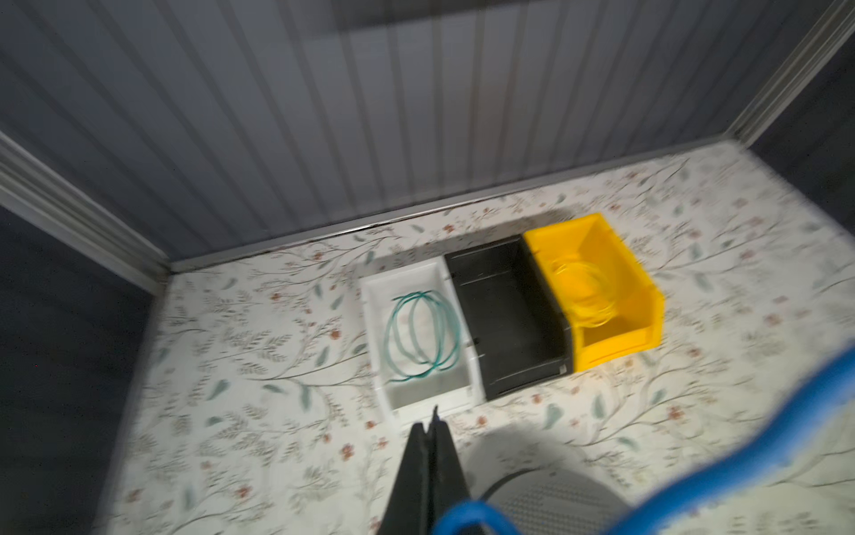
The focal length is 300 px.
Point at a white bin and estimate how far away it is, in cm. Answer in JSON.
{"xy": [449, 388], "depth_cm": 39.9}
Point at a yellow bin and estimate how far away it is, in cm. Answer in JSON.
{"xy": [610, 298], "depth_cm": 44.6}
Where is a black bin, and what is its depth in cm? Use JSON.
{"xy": [518, 324], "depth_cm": 44.2}
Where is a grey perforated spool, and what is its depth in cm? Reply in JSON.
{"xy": [553, 502], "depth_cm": 28.8}
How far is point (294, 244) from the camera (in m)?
0.549
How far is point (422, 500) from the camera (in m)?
0.065
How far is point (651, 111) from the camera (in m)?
0.552
